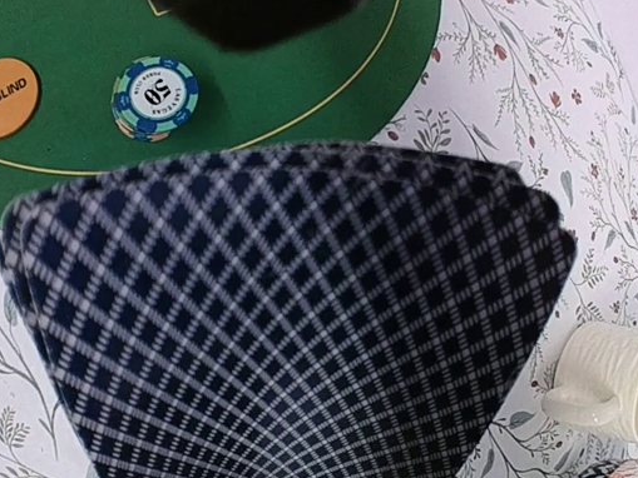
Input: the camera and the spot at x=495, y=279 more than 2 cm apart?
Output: yes
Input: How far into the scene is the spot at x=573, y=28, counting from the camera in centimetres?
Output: 36.5 cm
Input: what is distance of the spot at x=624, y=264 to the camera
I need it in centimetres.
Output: 36.7 cm
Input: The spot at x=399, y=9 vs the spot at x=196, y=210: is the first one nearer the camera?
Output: no
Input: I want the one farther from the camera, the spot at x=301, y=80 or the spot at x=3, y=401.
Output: the spot at x=301, y=80
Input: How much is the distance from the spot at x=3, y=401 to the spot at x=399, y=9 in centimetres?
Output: 36.2 cm
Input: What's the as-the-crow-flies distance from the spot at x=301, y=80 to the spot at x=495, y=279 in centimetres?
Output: 22.6 cm
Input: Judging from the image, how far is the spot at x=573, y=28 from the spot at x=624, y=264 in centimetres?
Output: 25.4 cm
